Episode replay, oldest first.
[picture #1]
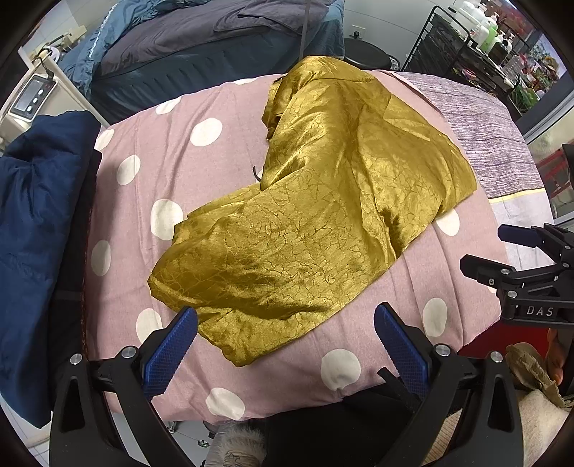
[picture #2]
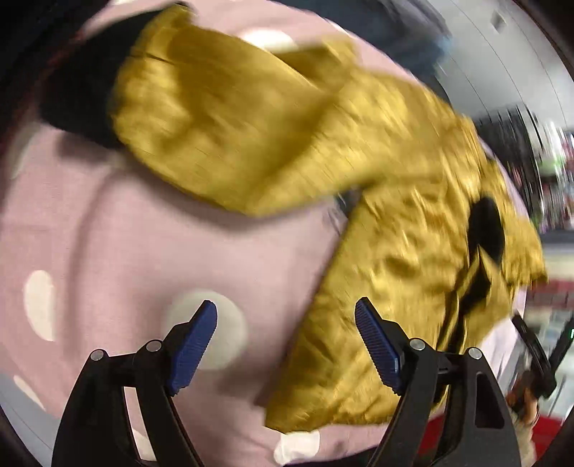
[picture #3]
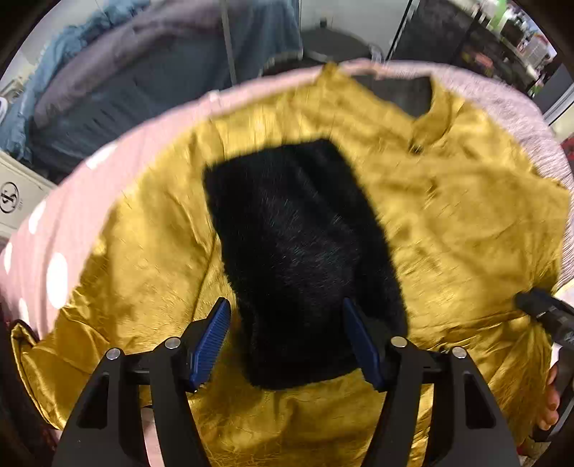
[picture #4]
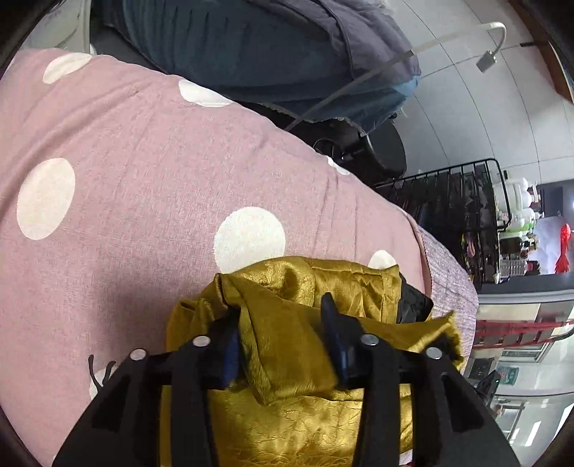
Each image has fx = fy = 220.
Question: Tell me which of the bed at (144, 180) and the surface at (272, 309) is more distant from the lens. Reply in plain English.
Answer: When the bed at (144, 180) and the surface at (272, 309) are compared by camera distance, the farther is the bed at (144, 180).

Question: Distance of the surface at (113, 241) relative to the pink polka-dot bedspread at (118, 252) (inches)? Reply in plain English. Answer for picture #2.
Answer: The distance of the pink polka-dot bedspread at (118, 252) from the surface at (113, 241) is about 0.4 in.

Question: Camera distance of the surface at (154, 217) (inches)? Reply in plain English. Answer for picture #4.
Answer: The z-distance from the camera to the surface at (154, 217) is 6.3 in.

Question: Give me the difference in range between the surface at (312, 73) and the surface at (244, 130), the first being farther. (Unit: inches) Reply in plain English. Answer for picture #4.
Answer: The front-to-back separation from the surface at (244, 130) back to the surface at (312, 73) is 9.7 in.

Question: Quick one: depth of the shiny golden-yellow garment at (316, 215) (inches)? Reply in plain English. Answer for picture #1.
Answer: The shiny golden-yellow garment at (316, 215) has a depth from the camera of 8.8 in.

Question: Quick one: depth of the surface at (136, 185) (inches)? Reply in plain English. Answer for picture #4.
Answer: In camera coordinates, the surface at (136, 185) has a depth of 6.0 in.

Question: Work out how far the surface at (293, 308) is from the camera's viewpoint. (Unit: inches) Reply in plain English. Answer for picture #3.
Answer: The scene depth at the surface at (293, 308) is 4.3 in.

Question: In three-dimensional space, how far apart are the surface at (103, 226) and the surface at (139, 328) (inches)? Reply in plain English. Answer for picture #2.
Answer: The real-world distance between the surface at (103, 226) and the surface at (139, 328) is approximately 3.7 in.

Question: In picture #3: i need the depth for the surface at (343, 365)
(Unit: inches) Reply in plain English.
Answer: In camera coordinates, the surface at (343, 365) has a depth of 4.1 in.

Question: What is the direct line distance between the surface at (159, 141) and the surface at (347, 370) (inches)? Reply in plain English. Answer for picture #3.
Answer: The distance from the surface at (159, 141) to the surface at (347, 370) is 11.2 in.

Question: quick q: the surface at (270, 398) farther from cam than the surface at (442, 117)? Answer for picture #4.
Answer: no

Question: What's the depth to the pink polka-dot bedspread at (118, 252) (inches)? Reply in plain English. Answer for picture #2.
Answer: From the lens, the pink polka-dot bedspread at (118, 252) is about 5.8 in away.

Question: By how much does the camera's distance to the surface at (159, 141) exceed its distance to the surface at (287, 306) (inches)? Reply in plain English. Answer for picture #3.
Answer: The distance from the camera to the surface at (159, 141) minus the distance to the surface at (287, 306) comes out to 3.9 in.

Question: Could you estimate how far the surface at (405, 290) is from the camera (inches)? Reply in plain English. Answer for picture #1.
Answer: The picture puts the surface at (405, 290) at a depth of 13.2 in.

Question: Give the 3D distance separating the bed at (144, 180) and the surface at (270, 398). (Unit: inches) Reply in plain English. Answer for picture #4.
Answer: Taking depth into account, the bed at (144, 180) and the surface at (270, 398) are 7.3 in apart.

